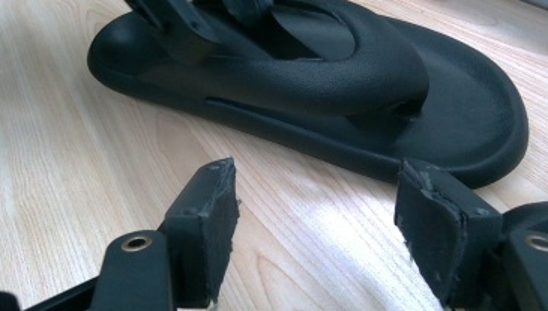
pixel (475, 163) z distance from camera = 145 mm.
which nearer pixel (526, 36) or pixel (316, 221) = Pixel (316, 221).
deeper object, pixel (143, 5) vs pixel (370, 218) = Pixel (370, 218).
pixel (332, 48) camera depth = 170 mm.
